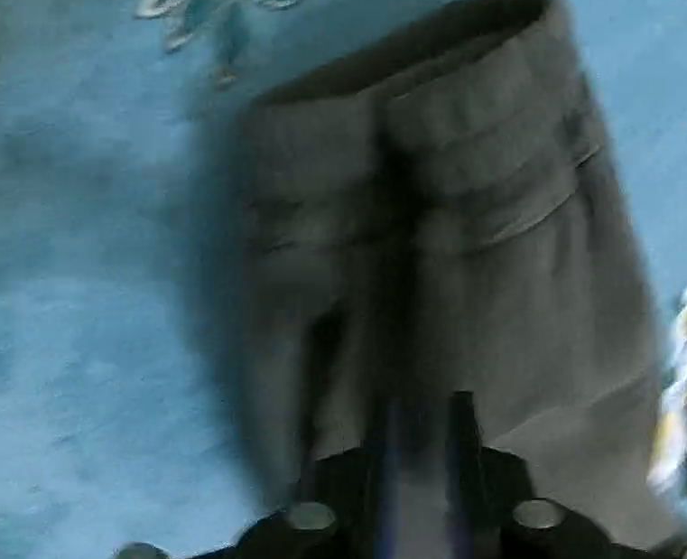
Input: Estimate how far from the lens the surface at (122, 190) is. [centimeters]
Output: 17.3
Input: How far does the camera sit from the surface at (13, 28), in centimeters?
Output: 14.2
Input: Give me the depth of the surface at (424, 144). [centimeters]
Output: 14.9
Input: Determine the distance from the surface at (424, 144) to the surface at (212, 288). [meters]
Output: 0.093
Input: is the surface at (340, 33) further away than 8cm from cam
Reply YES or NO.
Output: YES
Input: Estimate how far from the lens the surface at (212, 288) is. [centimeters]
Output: 19.6
